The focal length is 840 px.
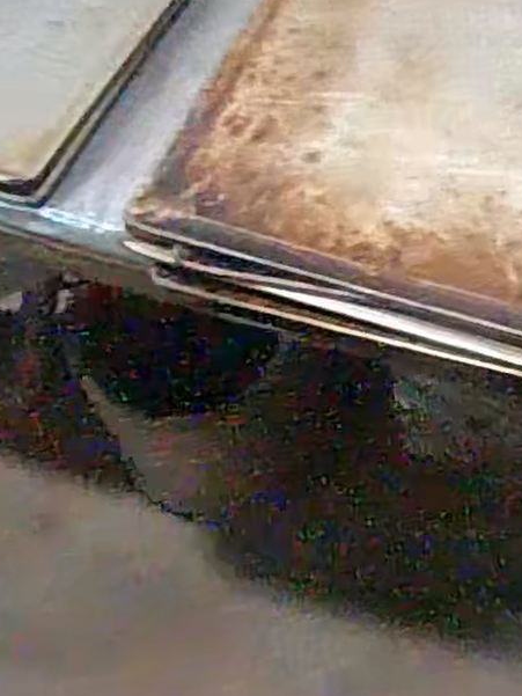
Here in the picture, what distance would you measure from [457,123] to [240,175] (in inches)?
5.97

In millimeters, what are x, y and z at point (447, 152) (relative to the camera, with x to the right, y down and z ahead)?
(123, -129, 531)

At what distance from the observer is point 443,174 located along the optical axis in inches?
20.48

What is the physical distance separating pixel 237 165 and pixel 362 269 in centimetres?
10.7

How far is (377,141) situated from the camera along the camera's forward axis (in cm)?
53.9

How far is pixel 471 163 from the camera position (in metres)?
0.52

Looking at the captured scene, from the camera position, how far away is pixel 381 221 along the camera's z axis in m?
0.51

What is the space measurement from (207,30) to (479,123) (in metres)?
0.24

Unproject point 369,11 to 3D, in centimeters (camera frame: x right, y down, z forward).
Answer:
(8.0, -24.7, 59.0)

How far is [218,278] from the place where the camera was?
50.5 cm

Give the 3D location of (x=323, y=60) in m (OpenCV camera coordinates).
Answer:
(0.045, -0.202, 0.573)

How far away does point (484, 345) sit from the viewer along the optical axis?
1.556 ft

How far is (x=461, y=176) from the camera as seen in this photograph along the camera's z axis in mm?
518

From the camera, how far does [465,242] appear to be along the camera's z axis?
0.49 meters

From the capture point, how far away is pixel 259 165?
1.734ft
